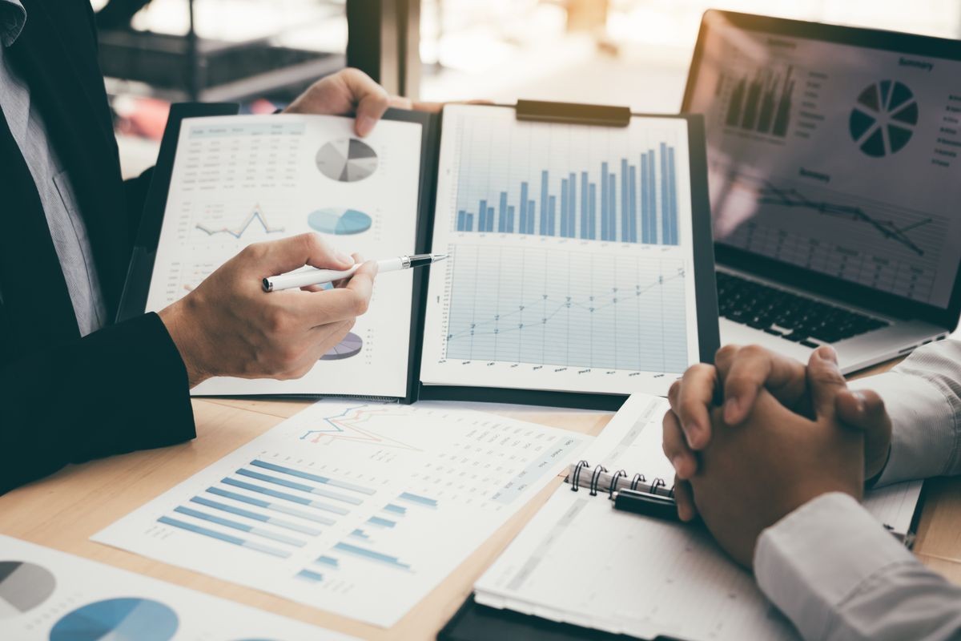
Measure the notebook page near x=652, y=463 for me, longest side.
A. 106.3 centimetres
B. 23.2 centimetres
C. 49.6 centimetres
B
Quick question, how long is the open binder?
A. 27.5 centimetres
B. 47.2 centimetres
B
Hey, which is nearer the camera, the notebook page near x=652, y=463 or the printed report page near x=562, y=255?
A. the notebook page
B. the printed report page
A
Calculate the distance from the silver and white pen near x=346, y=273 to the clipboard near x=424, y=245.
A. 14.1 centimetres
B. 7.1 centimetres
A
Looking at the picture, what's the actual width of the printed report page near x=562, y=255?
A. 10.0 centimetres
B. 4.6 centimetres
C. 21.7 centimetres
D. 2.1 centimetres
C
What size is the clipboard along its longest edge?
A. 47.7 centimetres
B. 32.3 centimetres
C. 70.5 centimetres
A
